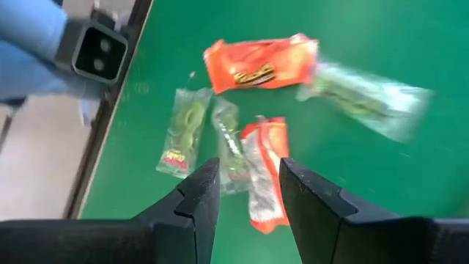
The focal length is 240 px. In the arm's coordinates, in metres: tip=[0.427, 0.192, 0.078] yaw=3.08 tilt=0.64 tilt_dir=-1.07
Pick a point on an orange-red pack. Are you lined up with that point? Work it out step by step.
Orange-red pack: pixel (265, 176)
Going straight down, the gripper lands at: (283, 171)
Gap right in the picture ≈ -0.010 m
Gap up in the picture ≈ -0.004 m
Picture right, in the arm's axes = (cos(yaw), sin(yaw)) = (cos(3.08), sin(3.08)) = (-0.998, 0.062)
Picture up, in the arm's axes = (-sin(yaw), cos(yaw)) = (-0.062, -0.998)
Move = gap right × picture right + gap up × picture up = -0.010 × (-0.998, 0.062) + (-0.004) × (-0.062, -0.998) = (0.010, 0.003) m
New position = tip + move = (0.427, 0.192) + (0.010, 0.003) = (0.437, 0.195) m
Distance to move = √(0.010² + 0.003²) = 0.010 m
Lined up (within 0.02 m)? 0.010 < 0.02, so yes
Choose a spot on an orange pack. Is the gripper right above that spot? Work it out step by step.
Orange pack: pixel (261, 65)
Going straight down, the gripper lands at: (283, 171)
Gap right in the picture ≈ -0.010 m
Gap up in the picture ≈ 0.076 m
Picture right, in the arm's axes = (cos(yaw), sin(yaw)) = (cos(3.08), sin(3.08)) = (-0.998, 0.062)
Picture up, in the arm's axes = (-sin(yaw), cos(yaw)) = (-0.062, -0.998)
Move = gap right × picture right + gap up × picture up = -0.010 × (-0.998, 0.062) + 0.076 × (-0.062, -0.998) = (0.005, -0.076) m
New position = tip + move = (0.427, 0.192) + (0.005, -0.076) = (0.432, 0.116) m
Distance to move = √(0.005² + (-0.076)²) = 0.076 m
Lined up (within 0.02 m)? 0.076 ≥ 0.02, so no
